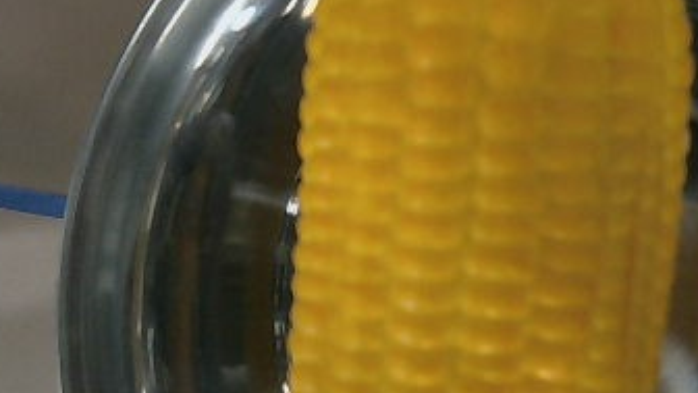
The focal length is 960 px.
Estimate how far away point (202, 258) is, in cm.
27.7
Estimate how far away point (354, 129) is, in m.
0.116
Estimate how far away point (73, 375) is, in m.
0.250
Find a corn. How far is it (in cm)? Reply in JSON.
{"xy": [499, 75], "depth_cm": 10.9}
